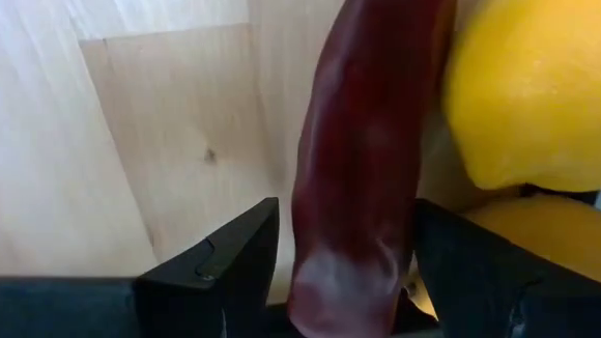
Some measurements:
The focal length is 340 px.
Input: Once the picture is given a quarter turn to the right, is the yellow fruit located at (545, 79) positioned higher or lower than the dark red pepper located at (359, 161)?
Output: lower
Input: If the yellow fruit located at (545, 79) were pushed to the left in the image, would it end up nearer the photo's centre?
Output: yes
